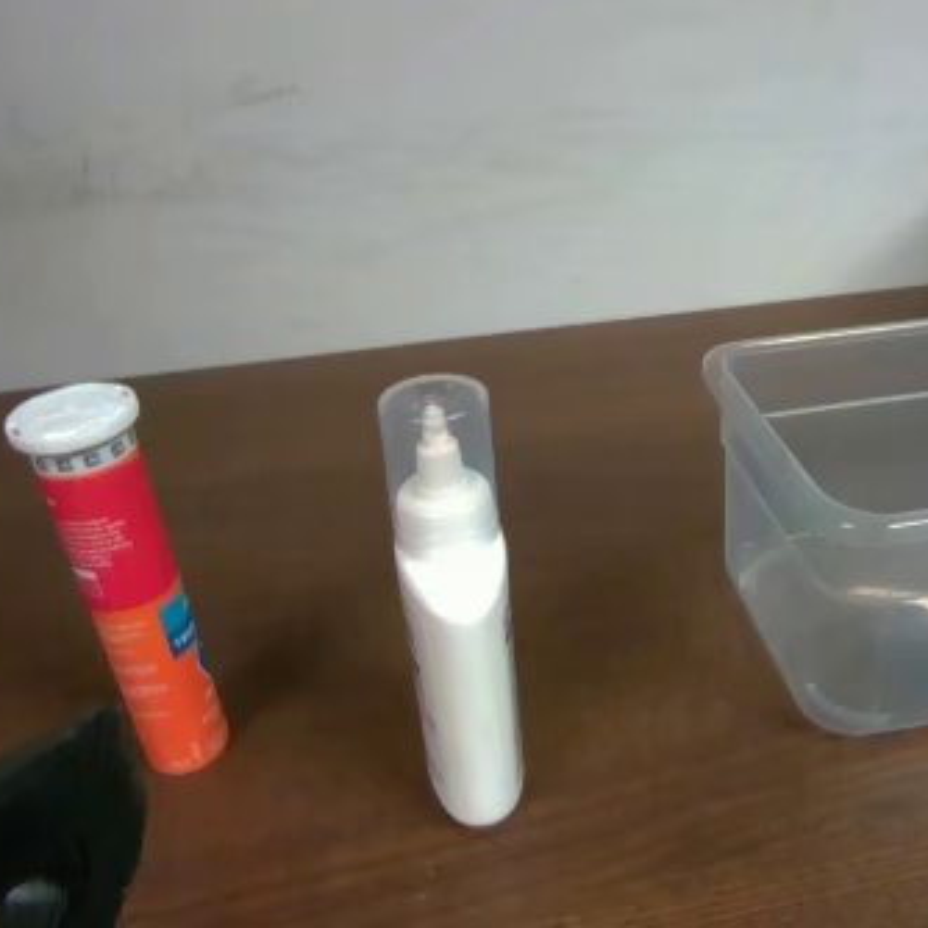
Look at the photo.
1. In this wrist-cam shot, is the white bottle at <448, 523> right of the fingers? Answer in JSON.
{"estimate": false}
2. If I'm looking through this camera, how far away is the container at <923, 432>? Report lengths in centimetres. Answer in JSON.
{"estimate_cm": 39.6}
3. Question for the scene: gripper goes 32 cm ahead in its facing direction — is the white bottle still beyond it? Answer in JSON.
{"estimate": false}
